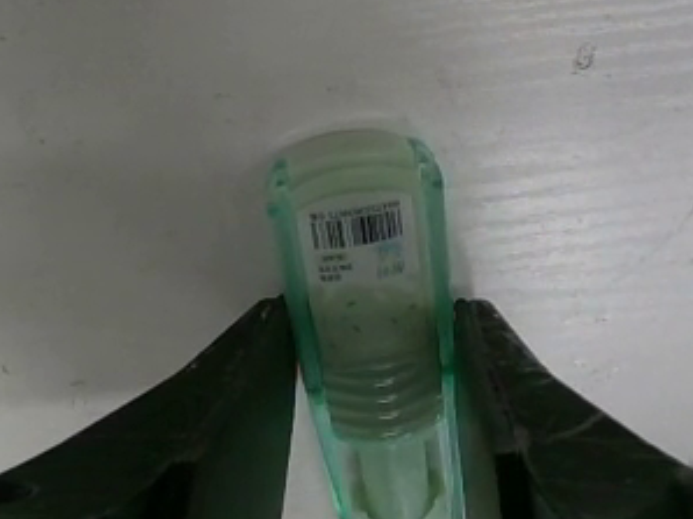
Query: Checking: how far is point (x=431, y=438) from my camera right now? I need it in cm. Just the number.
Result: 15.2
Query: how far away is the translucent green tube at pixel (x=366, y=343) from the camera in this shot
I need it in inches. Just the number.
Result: 5.5
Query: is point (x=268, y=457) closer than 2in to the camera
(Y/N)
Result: N
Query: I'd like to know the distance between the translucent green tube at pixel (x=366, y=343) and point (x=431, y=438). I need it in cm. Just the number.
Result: 2.3
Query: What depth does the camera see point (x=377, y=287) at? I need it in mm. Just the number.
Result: 135
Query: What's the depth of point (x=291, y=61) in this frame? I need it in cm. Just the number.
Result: 13.3
